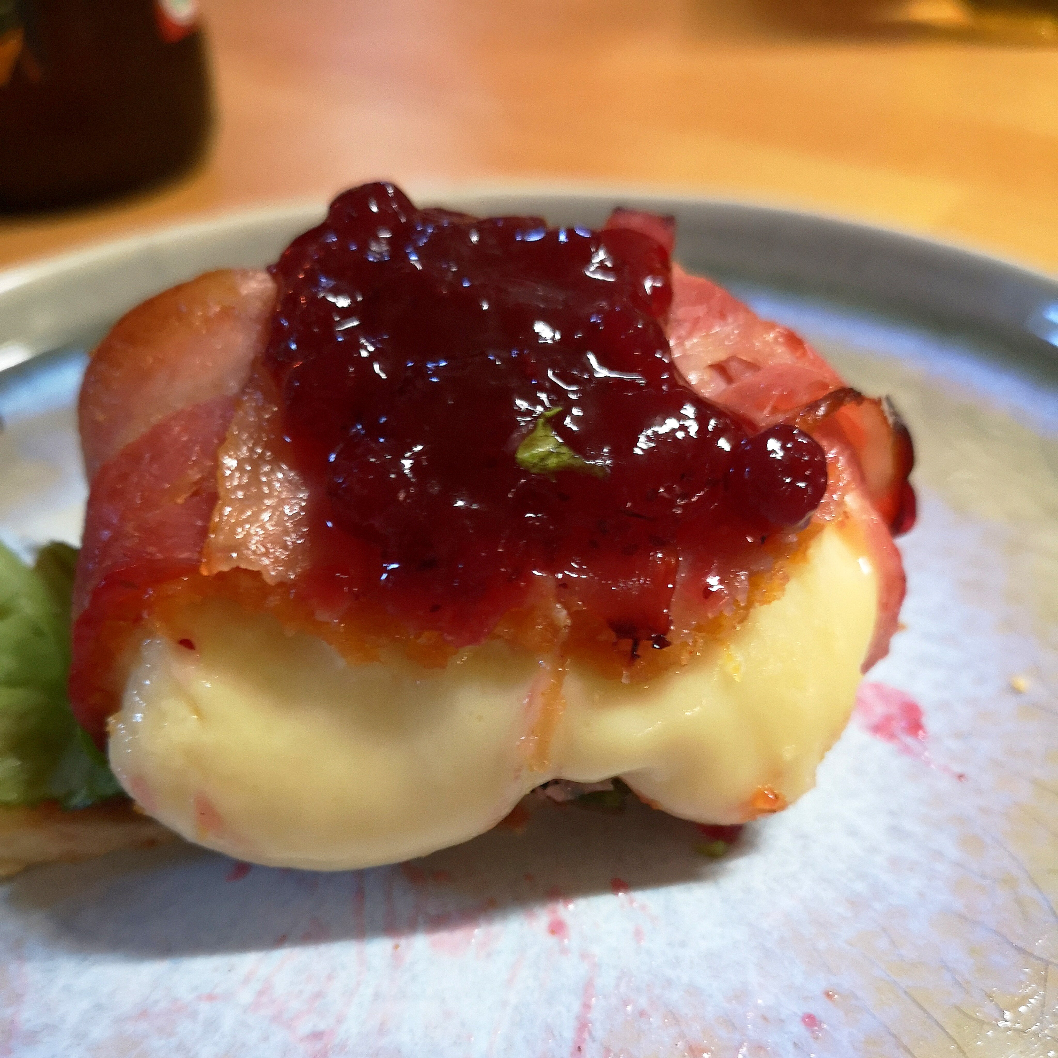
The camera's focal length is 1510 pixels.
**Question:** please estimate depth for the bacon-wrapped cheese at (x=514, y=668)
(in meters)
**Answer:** 0.141 m

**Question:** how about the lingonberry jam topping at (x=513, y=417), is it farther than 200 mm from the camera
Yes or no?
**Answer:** no

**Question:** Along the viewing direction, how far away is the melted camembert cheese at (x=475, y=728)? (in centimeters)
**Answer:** 14.1 cm

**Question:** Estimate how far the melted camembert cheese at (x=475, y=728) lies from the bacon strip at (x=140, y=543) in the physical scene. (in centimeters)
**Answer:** 3.6 cm

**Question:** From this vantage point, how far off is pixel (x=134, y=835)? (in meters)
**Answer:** 0.158 m

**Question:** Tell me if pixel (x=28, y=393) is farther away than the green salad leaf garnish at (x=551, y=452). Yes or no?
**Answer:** yes

